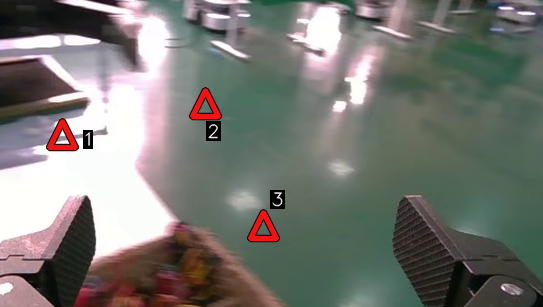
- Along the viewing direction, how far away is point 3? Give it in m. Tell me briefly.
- The distance between the lens and point 3 is 2.03 metres.
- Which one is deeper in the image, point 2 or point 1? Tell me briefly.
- Seen from the camera, of point 1 and point 2 the further one is point 2.
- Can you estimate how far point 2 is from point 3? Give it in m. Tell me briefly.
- Measured in 3D, the distance from point 3 to point 2 is 1.27 metres.
